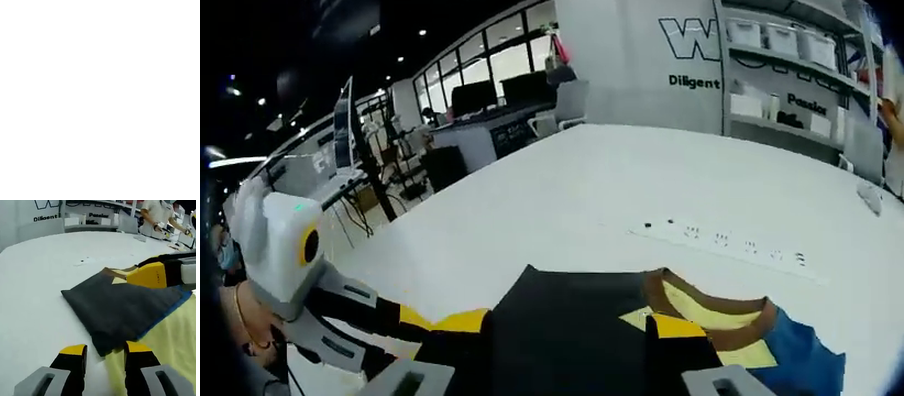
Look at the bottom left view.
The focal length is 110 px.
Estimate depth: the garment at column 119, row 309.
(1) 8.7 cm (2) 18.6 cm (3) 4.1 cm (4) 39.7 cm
2
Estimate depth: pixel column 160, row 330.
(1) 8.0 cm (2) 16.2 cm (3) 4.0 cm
2
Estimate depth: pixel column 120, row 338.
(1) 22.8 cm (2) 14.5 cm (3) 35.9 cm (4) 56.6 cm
2
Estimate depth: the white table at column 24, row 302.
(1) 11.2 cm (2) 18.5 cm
2
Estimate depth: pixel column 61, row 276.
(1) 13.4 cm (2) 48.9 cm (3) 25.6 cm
3
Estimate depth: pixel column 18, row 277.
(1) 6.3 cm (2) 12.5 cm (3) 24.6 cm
3
